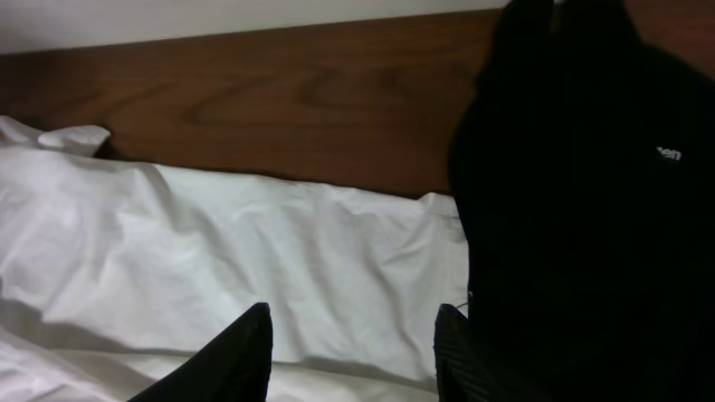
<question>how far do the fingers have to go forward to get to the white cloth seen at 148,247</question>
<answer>9.6 in.</answer>
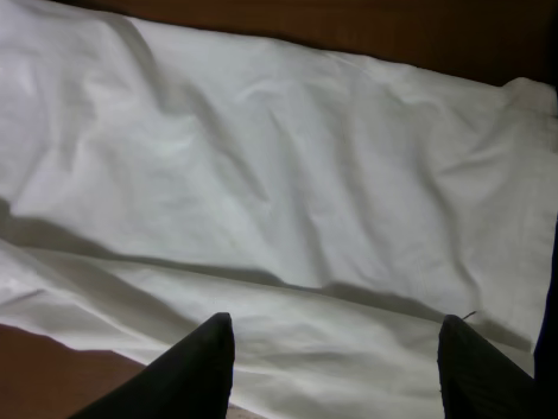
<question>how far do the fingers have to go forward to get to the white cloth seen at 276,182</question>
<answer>7.6 in.</answer>
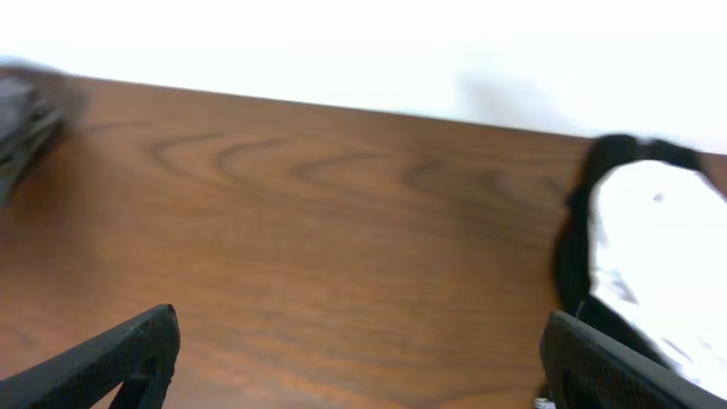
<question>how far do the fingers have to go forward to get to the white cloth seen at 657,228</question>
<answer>10.4 in.</answer>
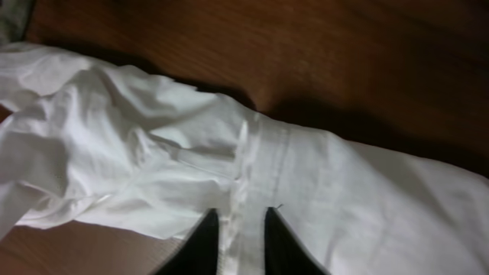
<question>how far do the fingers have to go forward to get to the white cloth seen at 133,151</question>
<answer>4.0 in.</answer>
